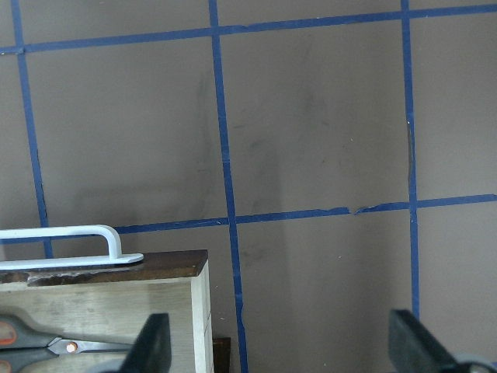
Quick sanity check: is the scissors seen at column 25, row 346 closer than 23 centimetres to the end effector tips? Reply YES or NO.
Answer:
NO
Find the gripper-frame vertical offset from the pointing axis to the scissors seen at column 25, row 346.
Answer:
11.6 centimetres down
